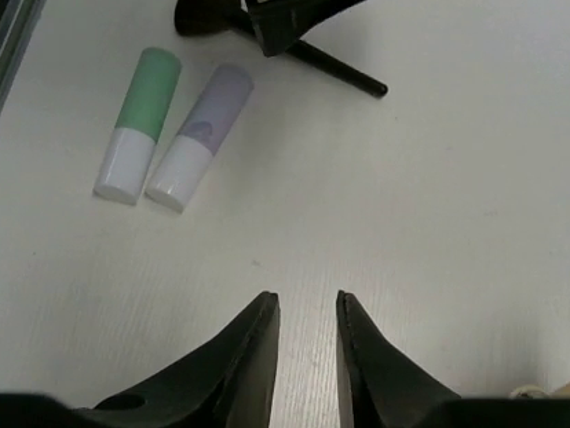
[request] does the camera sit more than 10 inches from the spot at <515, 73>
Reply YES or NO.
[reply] YES
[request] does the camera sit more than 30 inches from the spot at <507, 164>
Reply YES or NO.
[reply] NO
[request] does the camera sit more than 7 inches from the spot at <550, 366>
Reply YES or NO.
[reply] YES
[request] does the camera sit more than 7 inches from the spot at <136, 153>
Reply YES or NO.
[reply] YES
